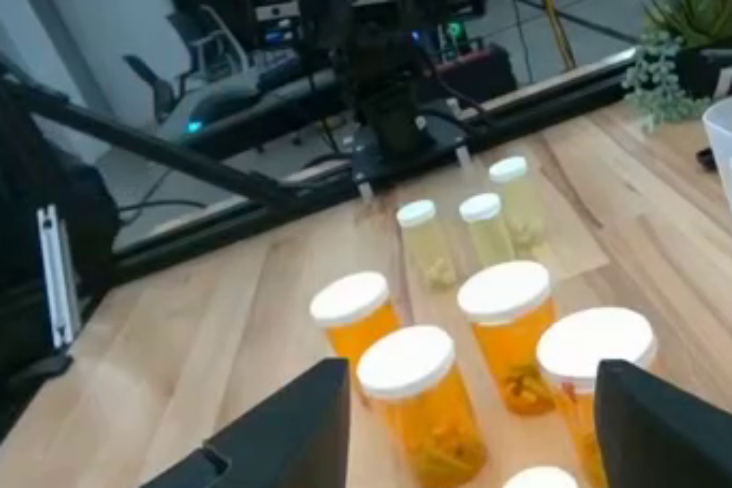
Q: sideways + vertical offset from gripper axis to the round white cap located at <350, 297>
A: left 0.049m, then down 0.095m
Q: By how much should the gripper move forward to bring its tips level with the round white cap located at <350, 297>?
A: roughly 0.258m
